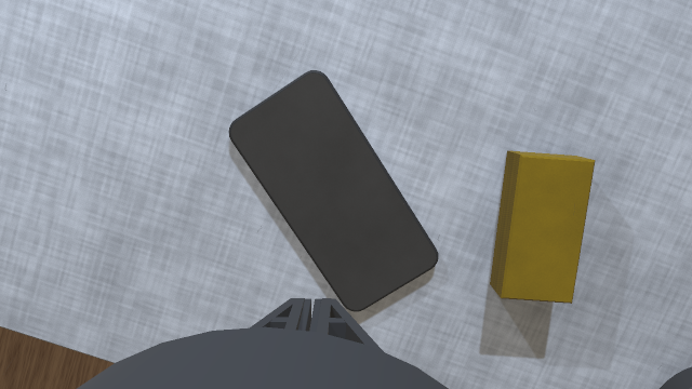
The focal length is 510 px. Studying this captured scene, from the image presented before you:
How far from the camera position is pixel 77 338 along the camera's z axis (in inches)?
14.47

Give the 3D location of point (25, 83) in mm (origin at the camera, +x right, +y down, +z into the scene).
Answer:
(-211, -73, 335)

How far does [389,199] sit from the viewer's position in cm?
34.0

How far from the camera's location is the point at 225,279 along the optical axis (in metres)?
0.359

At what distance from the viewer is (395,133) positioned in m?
0.340

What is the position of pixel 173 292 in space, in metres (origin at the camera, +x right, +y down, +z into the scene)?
(-0.123, 0.070, 0.361)

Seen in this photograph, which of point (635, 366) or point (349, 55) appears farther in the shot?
point (635, 366)

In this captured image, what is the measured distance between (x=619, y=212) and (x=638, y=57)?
103 mm

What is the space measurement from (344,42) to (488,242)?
0.549 ft

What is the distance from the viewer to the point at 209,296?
1.186ft

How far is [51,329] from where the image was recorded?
0.366 meters

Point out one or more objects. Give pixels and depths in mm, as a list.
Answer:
- phone [333, 191]: 339 mm
- block [541, 226]: 322 mm

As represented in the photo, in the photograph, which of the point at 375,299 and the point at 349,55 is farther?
the point at 375,299

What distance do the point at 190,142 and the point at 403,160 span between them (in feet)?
0.472

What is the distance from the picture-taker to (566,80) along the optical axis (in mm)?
334

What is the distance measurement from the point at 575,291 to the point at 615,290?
28 mm

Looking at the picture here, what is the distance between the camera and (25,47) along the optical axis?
1.085 ft
